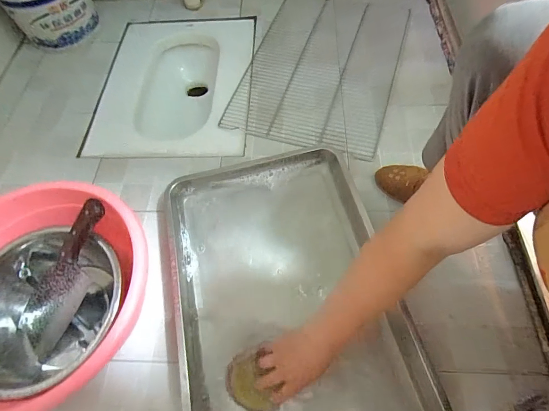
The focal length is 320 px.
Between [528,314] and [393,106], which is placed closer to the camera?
[528,314]

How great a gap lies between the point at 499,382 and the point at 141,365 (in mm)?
597

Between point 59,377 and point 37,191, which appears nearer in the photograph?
point 59,377

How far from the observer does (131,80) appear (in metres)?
1.047

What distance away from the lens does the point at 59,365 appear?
0.573 metres

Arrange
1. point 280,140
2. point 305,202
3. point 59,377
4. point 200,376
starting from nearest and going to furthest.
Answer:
point 59,377
point 200,376
point 305,202
point 280,140

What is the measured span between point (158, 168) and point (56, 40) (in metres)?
0.579

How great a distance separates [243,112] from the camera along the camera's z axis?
83.0 cm

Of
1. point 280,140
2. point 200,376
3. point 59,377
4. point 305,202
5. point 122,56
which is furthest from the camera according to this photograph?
point 122,56

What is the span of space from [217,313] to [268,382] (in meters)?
0.148

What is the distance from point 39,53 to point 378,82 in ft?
3.375

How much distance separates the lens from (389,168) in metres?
0.705

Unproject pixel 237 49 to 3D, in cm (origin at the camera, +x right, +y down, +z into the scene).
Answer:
(-12.4, -51.5, 107.0)

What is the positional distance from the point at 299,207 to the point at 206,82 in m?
0.666

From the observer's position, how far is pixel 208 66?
1086 mm

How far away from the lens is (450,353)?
549 mm

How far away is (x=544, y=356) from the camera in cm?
53.5

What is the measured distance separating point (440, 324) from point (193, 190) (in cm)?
54.6

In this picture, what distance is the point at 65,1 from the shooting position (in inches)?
35.67

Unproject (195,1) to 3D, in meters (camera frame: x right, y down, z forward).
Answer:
(-0.256, -0.662, 1.052)

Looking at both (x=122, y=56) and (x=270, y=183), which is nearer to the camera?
(x=270, y=183)

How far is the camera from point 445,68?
0.915m

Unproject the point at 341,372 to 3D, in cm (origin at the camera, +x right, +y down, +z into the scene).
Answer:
(11.1, 27.6, 53.6)
